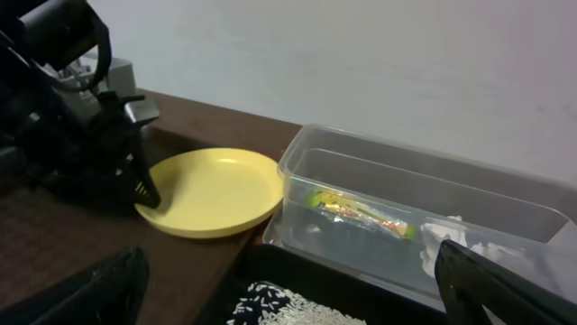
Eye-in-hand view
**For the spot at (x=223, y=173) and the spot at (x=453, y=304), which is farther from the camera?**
The spot at (x=223, y=173).

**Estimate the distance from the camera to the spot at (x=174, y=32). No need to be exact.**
24 in.

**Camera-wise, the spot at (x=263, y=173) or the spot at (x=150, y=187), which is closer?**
The spot at (x=150, y=187).

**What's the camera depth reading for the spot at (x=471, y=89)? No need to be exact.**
20 in.

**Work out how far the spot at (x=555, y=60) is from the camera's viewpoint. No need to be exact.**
18 in.

